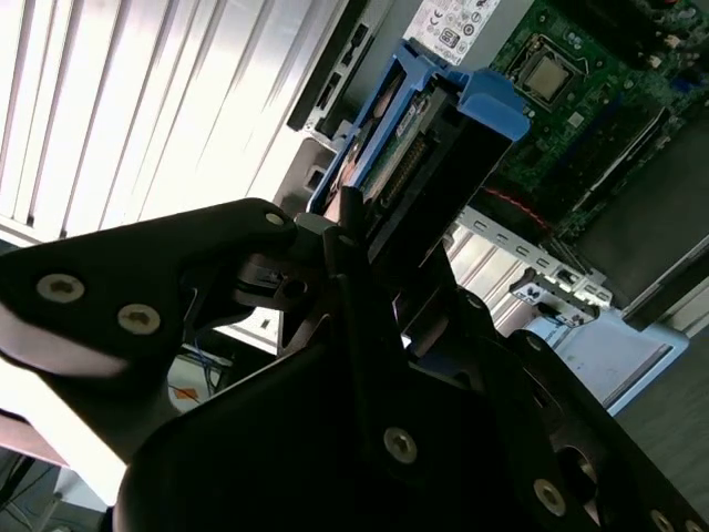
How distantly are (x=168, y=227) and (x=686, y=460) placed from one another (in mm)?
2794

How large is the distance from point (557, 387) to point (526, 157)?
41.4 centimetres

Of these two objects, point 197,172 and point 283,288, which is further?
point 197,172

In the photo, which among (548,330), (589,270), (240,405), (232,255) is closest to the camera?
(240,405)

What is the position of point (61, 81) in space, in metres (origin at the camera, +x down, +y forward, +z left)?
(-0.191, 0.454, 0.306)

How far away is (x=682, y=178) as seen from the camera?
16.60 inches

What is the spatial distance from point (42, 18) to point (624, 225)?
625mm

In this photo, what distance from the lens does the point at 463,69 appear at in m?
0.298

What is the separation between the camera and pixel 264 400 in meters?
0.070

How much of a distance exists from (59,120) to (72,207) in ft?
0.350

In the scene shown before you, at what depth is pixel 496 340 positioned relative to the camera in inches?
4.47

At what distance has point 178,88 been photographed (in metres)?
0.456

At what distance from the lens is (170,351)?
0.069 m

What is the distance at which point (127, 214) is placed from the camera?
533 mm

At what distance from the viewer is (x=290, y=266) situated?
0.111 m

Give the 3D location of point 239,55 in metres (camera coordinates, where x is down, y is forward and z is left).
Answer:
(-0.209, 0.439, 0.115)

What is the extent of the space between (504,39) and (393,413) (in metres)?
0.293

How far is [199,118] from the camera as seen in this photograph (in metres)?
0.471

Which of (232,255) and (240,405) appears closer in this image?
(240,405)

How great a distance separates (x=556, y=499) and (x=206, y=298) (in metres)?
0.079

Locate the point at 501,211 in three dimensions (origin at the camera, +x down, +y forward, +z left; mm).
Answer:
(-42, 352, -119)

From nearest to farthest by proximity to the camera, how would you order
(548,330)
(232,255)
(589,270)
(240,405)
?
(240,405)
(232,255)
(589,270)
(548,330)

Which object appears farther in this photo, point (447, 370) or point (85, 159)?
point (85, 159)
